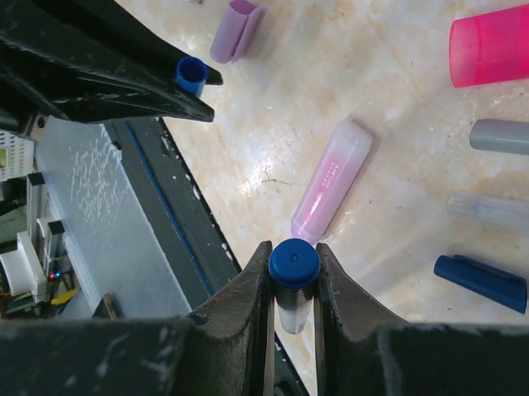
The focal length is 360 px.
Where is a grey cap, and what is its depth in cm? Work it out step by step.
Pixel: (505, 136)
Edges: (512, 152), (516, 121)
Size in pixels = sqrt((516 - 512)**2 + (152 - 121)**2) = 31 px
Actual size ~ 1.3 cm
Depth = focal length * actual size / size in pixels = 360 * 1.3 / 31 = 15.1 cm
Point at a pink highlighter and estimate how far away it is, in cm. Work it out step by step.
Pixel: (345, 154)
Edges: (313, 175), (347, 192)
Size in pixels = sqrt((347 - 313)**2 + (192 - 175)**2) = 38 px
Actual size ~ 2.2 cm
Depth = focal length * actual size / size in pixels = 360 * 2.2 / 38 = 20.8 cm
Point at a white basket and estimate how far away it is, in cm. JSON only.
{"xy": [4, 152], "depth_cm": 69.9}
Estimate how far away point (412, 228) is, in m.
0.191
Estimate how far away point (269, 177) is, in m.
0.261
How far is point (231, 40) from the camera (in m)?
0.229
